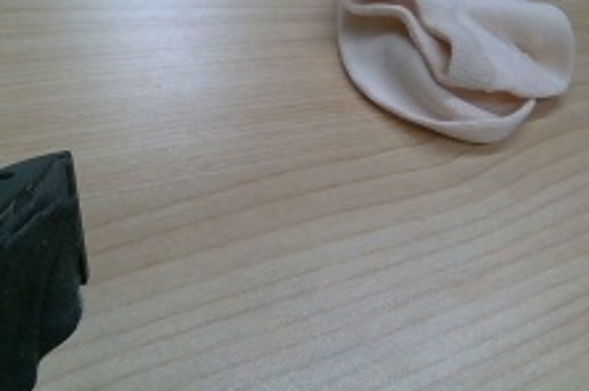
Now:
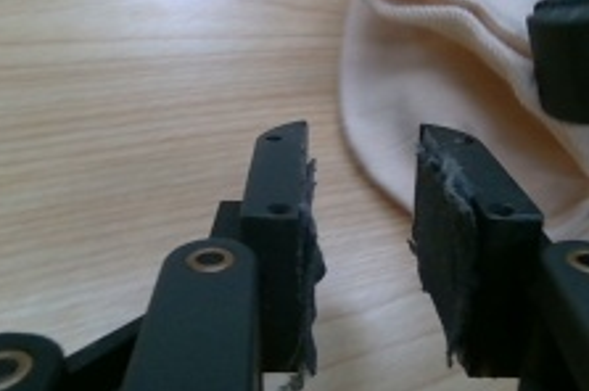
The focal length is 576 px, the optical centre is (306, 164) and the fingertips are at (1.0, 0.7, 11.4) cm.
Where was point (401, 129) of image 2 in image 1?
[388, 68]
